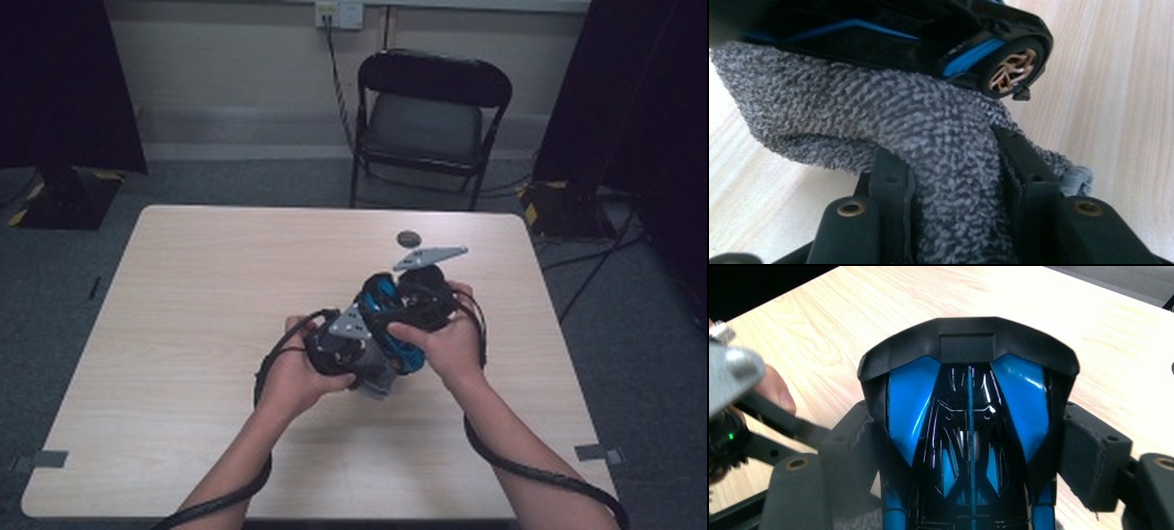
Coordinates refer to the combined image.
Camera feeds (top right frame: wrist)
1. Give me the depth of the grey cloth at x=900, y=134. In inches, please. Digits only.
3.3
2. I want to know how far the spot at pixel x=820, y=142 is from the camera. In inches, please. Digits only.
4.1
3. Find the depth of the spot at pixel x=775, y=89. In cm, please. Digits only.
8.7
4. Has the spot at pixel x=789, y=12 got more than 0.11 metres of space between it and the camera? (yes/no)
no
